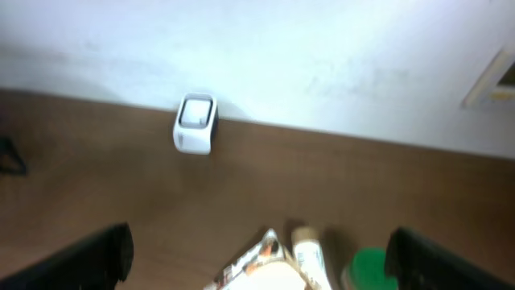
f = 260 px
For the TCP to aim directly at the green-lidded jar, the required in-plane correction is fifteen centimetres to the right and twenty-five centimetres down.
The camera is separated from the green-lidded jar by thirty-six centimetres.
